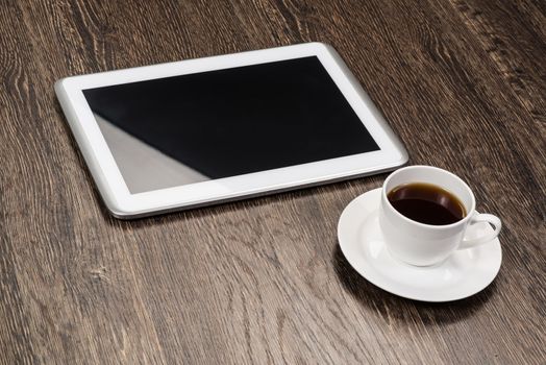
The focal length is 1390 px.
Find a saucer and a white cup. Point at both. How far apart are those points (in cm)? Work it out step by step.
Saucer: pixel (408, 276), depth ≈ 110.1 cm
White cup: pixel (428, 235), depth ≈ 106.5 cm
Gap in the image plane ≈ 3.6 cm
Depth gap = 110.1 - 106.5 = 3.6 cm
Distance = sqrt(gap in the image plane^2 + depth gap^2) = sqrt(3.6^2 + 3.6^2) = 5.1 cm
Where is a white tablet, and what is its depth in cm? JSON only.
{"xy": [224, 127], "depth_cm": 120.8}
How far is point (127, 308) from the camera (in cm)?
106.8
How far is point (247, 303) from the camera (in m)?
1.078
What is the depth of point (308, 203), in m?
1.160
